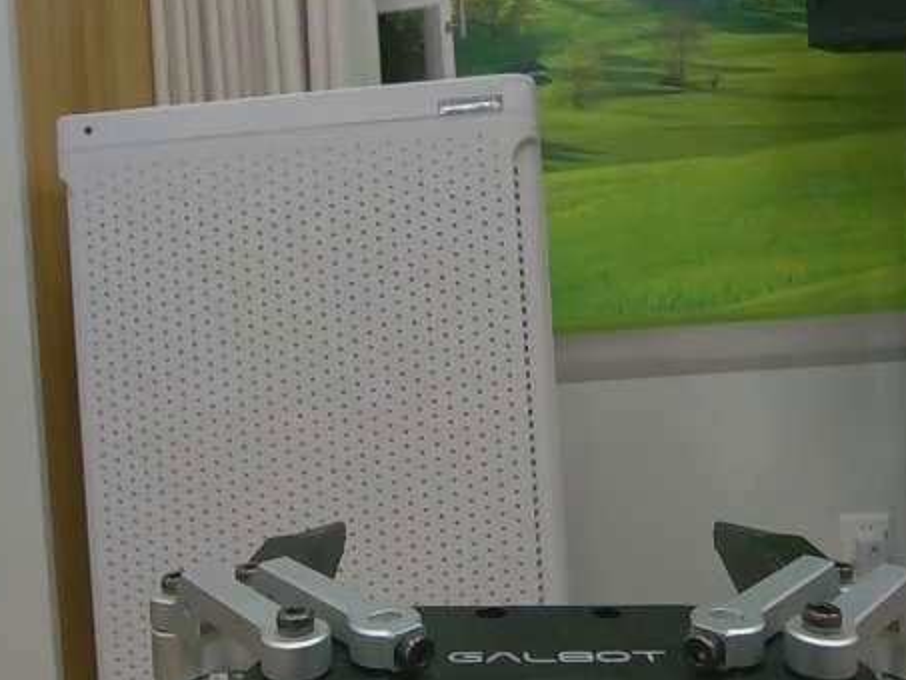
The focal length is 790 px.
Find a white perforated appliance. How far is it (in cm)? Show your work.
Location: (313, 297)
Opposite edges: (86, 470), (555, 436)
Size in the image = √((555 - 86)² + (470 - 436)²) = 470 px
True size ≈ 53.8 cm
Distance = focal length · true size / size in the image = 790 · 53.8 / 470 = 90.4 cm
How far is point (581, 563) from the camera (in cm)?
136.8
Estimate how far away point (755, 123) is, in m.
1.325
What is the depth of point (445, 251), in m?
0.858
